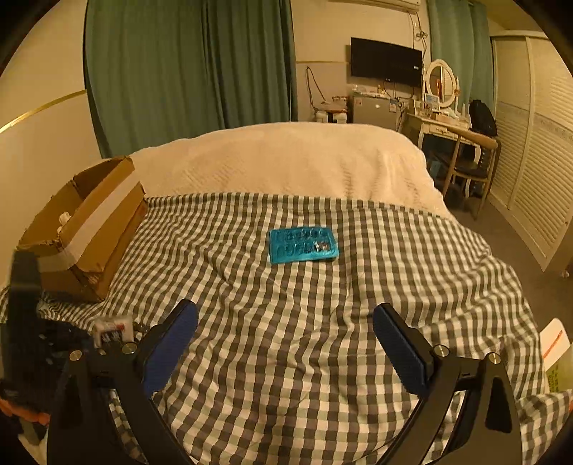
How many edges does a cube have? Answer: A cube has 12 edges.
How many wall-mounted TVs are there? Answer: Just one
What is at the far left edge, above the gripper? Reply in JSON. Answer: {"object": "open cardboard box"}
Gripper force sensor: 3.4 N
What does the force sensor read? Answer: The gripper force sensor reads 3.4 N.
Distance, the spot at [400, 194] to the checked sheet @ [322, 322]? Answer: 30.3 cm
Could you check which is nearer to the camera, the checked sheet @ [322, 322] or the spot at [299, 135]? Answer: The checked sheet @ [322, 322]
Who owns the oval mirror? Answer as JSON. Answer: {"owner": null, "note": "can't tell from the photo"}
